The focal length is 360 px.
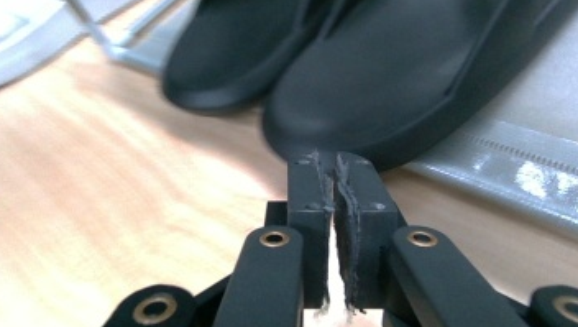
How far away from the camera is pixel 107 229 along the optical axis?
0.205 m

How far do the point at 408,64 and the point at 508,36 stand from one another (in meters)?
0.045

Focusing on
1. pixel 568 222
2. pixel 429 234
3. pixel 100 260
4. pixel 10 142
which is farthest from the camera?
pixel 10 142

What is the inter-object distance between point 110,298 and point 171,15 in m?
0.242

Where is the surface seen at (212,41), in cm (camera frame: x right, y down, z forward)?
(-4.7, -7.4, 22.0)

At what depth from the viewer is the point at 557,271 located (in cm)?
13.7

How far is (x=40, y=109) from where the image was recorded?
29.1 cm

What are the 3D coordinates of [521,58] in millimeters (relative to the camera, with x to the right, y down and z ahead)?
(114, -51, 171)

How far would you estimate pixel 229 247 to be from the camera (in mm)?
179

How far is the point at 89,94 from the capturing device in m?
0.285

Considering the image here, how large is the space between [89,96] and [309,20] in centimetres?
18.9

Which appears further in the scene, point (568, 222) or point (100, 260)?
point (100, 260)

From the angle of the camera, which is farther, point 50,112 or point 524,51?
point 50,112

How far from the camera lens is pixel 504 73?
16.5 centimetres

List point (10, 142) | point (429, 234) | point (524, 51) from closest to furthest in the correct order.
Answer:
point (429, 234)
point (524, 51)
point (10, 142)

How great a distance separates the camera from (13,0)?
12.54 inches

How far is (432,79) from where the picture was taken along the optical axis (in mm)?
159

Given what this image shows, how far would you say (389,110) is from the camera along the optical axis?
6.13 inches

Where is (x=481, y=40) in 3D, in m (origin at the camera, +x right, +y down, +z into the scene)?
(0.084, -0.053, 0.152)

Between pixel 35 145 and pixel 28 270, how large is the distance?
0.343ft

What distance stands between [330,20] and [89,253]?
18.5cm

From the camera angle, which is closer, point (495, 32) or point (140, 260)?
point (495, 32)

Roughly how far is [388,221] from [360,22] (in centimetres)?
15.4
